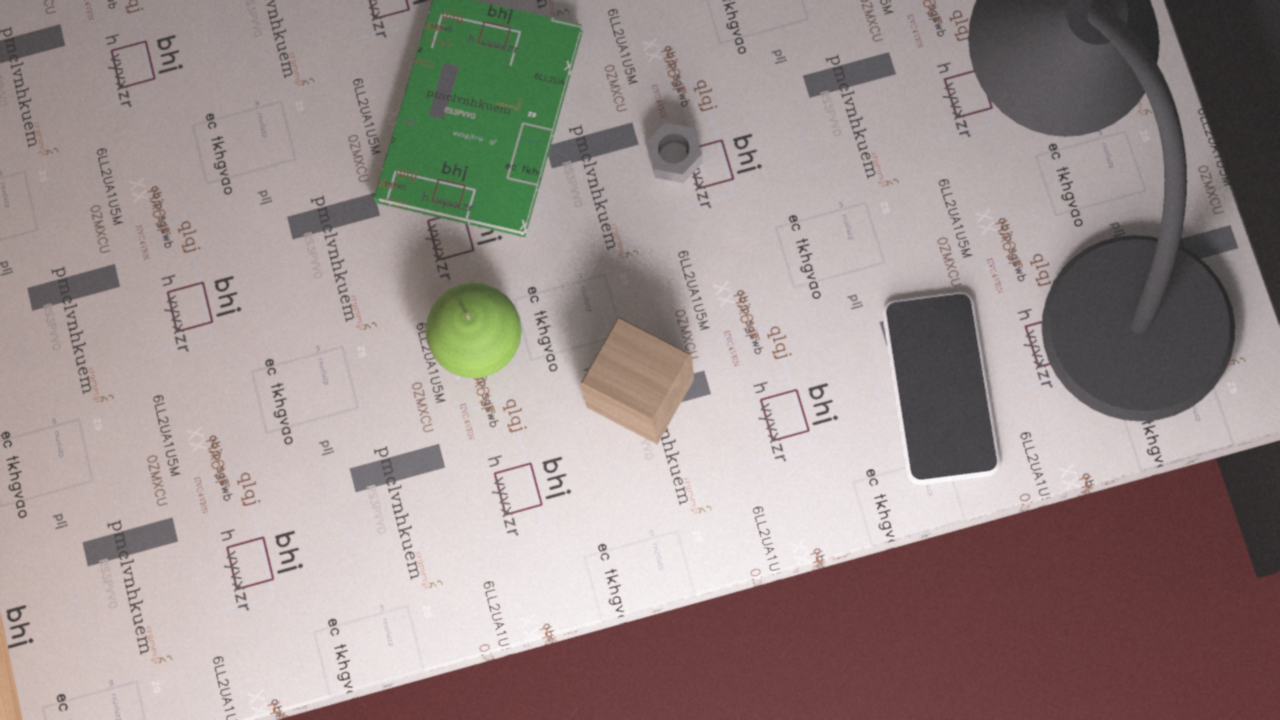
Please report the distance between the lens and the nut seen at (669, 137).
around 1.97 meters
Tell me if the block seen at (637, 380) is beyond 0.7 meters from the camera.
yep
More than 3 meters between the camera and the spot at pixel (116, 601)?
nope
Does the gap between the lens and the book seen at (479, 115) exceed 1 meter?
yep
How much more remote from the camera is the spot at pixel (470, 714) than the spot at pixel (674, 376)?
around 0.75 meters
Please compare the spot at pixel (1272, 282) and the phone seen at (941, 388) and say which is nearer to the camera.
the phone seen at (941, 388)
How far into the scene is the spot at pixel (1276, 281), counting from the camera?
around 2.24 meters
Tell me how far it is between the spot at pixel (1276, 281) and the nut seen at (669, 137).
around 0.61 meters
